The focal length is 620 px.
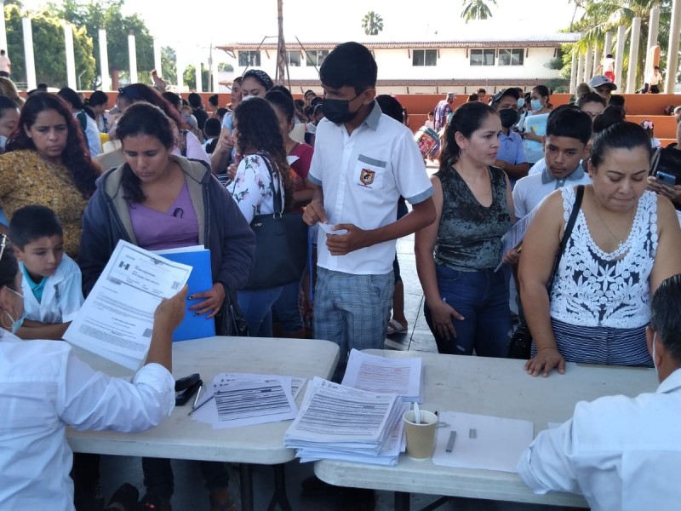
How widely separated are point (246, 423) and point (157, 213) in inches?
34.8

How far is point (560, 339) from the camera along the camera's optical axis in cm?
202

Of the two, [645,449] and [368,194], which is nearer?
[645,449]

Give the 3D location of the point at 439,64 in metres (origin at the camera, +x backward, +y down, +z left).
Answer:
(-36.88, -11.43, -5.93)

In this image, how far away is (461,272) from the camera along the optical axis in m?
2.46

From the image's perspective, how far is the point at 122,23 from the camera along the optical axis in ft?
184

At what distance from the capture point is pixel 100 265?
85.2 inches

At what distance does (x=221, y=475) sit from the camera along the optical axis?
2.18 metres

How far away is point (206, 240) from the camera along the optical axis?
2.21m

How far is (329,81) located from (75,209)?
130 cm

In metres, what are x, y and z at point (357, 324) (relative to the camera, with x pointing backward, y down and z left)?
(-2.38, 0.26, -0.06)

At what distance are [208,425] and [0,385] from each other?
0.55 meters

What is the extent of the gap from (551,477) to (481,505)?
1.46m

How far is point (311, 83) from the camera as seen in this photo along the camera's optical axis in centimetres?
3550

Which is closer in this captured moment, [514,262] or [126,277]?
[126,277]

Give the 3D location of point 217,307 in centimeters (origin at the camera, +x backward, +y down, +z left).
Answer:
(-217, 18, 43)

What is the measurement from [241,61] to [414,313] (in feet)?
119

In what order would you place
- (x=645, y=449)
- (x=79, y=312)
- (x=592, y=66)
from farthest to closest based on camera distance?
(x=592, y=66) > (x=79, y=312) > (x=645, y=449)

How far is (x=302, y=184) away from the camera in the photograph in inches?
138

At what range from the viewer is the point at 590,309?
1.94 meters

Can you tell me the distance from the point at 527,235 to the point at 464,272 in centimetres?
47

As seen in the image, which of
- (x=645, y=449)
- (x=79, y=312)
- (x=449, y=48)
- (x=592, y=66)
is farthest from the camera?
(x=449, y=48)

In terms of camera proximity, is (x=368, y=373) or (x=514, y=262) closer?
(x=368, y=373)
